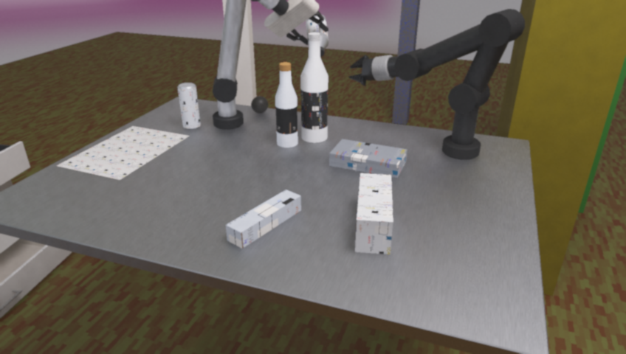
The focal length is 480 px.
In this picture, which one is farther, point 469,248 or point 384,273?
point 469,248

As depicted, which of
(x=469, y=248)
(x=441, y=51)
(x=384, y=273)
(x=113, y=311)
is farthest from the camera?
(x=113, y=311)

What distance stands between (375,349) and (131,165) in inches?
42.17

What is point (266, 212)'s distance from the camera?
991mm

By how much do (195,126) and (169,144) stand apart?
12.6 centimetres

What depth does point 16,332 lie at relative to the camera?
1.819 meters

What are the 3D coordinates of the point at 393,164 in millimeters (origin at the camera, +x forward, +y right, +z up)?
(1189, 198, 30)

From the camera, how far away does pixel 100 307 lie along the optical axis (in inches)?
76.07

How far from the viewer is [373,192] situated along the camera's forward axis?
986mm

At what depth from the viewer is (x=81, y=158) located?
1.307m

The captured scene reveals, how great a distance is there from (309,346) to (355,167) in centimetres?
83.7

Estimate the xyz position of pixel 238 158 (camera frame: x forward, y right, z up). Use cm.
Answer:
(130.5, -20.1, 5.1)

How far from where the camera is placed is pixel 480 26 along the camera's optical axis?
1.132 metres

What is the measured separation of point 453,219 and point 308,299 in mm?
397

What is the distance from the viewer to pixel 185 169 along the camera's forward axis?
124.4 cm

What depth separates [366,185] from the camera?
1.013m

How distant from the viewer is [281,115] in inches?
52.09

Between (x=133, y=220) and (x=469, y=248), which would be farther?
(x=133, y=220)

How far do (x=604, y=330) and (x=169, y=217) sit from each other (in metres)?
1.685

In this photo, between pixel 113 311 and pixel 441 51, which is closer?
pixel 441 51

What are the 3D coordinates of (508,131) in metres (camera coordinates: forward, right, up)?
(1.786, 0.724, 0.168)

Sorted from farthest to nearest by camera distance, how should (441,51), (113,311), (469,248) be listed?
(113,311), (441,51), (469,248)

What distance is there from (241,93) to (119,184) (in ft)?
4.692
